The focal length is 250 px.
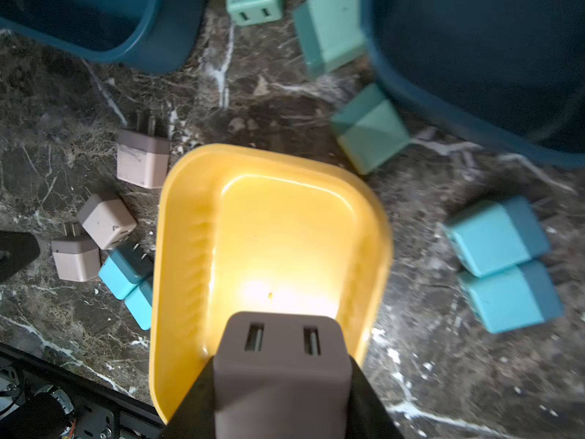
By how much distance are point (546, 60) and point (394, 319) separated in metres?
0.203

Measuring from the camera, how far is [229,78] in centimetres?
21.7

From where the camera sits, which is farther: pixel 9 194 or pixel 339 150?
pixel 9 194

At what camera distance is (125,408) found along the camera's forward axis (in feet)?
1.027

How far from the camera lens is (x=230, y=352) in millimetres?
73

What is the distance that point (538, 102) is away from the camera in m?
0.179

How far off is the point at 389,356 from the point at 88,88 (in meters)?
0.391

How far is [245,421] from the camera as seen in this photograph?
0.238 ft

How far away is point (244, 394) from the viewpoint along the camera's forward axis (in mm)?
70

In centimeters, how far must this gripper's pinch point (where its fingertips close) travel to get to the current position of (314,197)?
14.3

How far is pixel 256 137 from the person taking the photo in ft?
0.728

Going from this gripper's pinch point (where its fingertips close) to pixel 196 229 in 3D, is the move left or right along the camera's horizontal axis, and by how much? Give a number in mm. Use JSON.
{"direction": "left", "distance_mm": 82}

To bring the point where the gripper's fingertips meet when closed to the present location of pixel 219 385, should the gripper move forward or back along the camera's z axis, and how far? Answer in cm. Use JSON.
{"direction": "back", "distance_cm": 2.4}

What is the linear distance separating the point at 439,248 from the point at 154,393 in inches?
10.54

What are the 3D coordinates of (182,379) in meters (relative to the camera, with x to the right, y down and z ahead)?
(-0.108, 0.146, 0.233)

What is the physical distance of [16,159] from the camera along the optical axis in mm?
286

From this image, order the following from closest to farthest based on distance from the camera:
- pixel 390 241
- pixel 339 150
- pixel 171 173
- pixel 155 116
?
pixel 390 241 → pixel 171 173 → pixel 339 150 → pixel 155 116

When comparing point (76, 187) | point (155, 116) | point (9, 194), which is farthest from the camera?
point (9, 194)

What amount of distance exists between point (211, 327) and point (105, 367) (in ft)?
0.607

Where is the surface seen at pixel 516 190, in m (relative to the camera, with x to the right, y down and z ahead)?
(0.162, -0.019, 0.190)

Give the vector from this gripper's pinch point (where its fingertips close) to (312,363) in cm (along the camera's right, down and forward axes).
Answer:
(1.1, -1.3, -2.3)

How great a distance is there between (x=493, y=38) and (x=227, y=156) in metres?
0.196

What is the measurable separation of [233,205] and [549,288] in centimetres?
24.0

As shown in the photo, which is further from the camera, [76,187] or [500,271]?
[76,187]

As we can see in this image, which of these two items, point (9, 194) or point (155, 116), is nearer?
point (155, 116)

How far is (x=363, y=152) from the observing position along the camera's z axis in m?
0.181

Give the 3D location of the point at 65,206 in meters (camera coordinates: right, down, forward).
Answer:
(-0.275, -0.015, 0.281)
